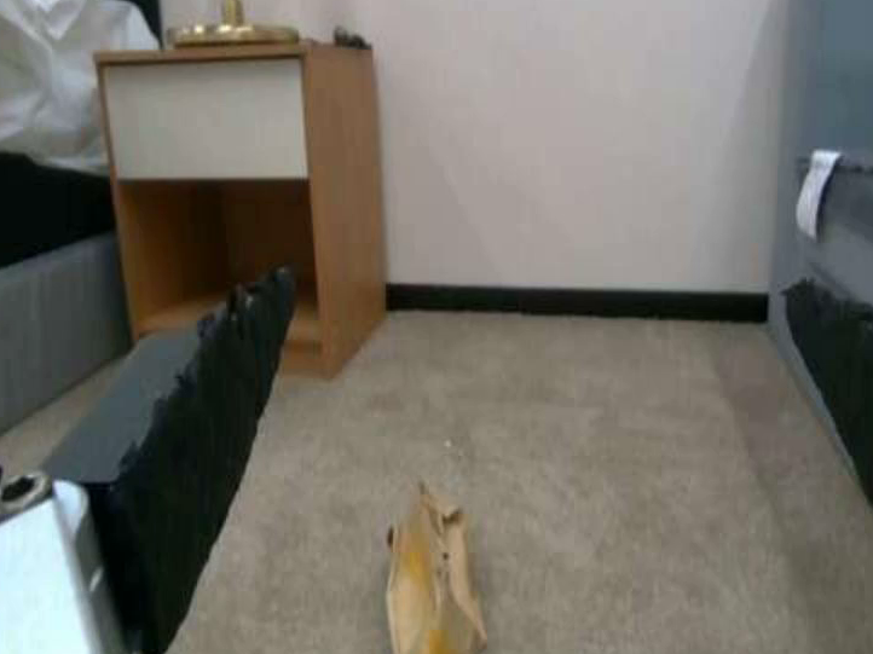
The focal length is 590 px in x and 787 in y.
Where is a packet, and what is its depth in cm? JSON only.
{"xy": [435, 588], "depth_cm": 54.7}
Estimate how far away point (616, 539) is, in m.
0.70
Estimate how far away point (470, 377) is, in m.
1.07
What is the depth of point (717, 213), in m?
1.21
